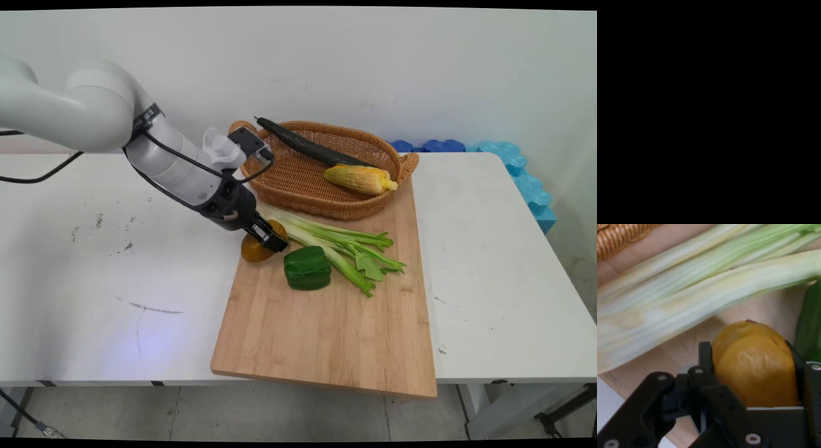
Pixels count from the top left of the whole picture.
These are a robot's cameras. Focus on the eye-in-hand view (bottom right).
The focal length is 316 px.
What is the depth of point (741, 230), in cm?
24.7
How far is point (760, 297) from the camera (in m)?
0.264
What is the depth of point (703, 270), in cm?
22.9
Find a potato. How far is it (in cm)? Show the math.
Position in the image: (756, 364)
Endpoints: (713, 364), (800, 362)
Apparent span = sqrt((800 - 713)^2 + (364 - 362)^2) = 87 px
Real span: about 4.4 cm
Depth = focal length * real span / apparent span = 316 * 4.4 / 87 = 16.0 cm
